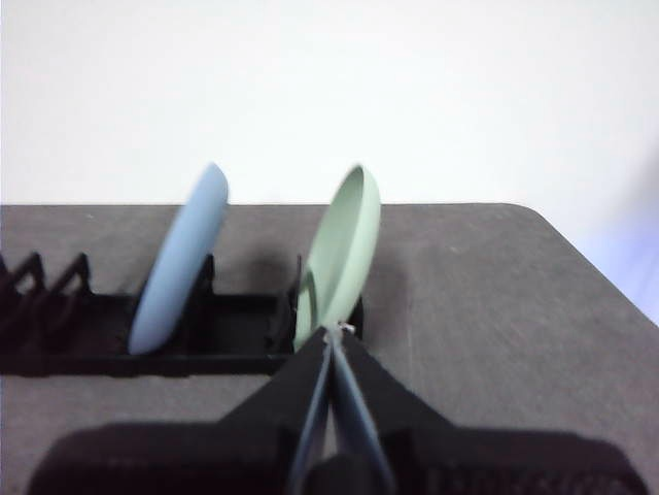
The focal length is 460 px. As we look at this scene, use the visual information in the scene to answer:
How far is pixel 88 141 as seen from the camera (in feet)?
2.44

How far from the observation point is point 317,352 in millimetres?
103

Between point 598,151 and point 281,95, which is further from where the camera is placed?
point 598,151

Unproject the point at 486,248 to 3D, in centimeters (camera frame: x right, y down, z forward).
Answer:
(22.3, 0.3, 69.8)

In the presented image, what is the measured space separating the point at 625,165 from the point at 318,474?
0.92 metres

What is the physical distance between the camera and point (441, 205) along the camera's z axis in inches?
32.74

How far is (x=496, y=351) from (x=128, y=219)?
1.892ft

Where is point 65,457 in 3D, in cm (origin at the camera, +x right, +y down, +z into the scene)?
(-2.6, 2.0, 4.5)

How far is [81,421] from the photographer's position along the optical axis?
1.308 ft

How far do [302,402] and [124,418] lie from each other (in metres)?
0.39

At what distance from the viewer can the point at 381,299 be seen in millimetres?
574

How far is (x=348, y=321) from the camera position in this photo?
432 mm

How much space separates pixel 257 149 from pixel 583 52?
535mm

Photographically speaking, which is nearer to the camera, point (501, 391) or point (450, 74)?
point (501, 391)

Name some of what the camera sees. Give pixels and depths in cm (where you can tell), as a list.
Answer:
- green plate (346,248)
- blue plate (185,258): 37.6 cm

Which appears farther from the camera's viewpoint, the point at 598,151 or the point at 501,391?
the point at 598,151

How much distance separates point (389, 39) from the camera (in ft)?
2.31

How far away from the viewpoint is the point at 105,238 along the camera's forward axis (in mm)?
680
